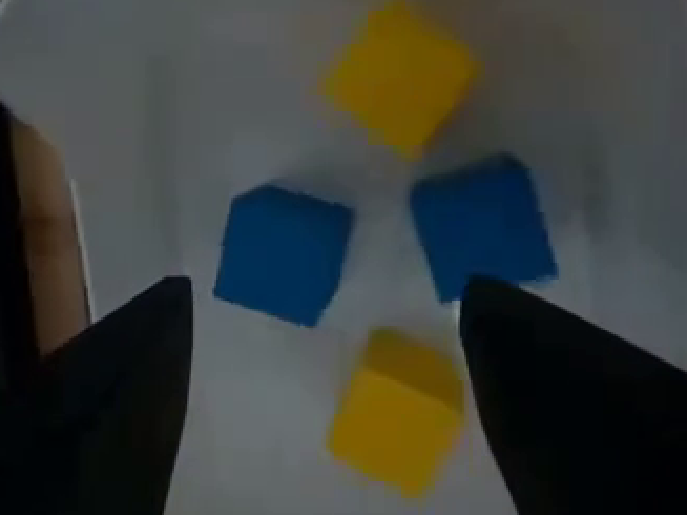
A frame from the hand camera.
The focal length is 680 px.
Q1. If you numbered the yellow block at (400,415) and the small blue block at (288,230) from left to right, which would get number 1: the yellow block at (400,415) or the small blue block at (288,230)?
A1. The small blue block

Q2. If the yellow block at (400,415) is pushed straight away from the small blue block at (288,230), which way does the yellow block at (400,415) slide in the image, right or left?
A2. Right

